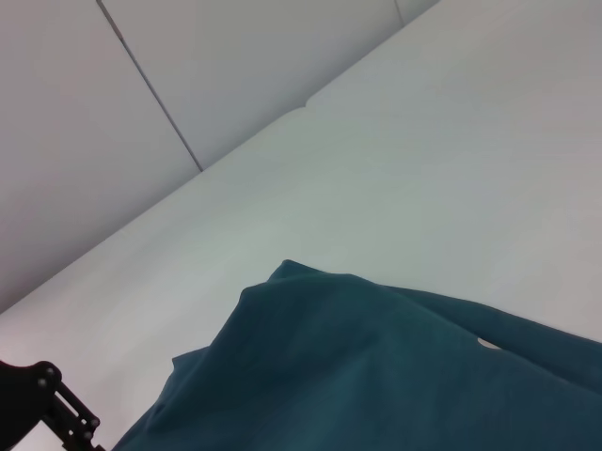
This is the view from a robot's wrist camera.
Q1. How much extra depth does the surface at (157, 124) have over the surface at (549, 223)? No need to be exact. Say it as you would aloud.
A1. Thirty-three centimetres.

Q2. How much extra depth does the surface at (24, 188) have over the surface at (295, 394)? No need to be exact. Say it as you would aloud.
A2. Thirty-one centimetres.

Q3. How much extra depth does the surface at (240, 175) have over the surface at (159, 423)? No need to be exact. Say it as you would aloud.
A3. Thirty-one centimetres.

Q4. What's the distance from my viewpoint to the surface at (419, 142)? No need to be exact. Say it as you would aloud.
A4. Fifty-four centimetres.

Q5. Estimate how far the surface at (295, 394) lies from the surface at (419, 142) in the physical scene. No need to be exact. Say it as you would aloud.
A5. Twenty-nine centimetres.

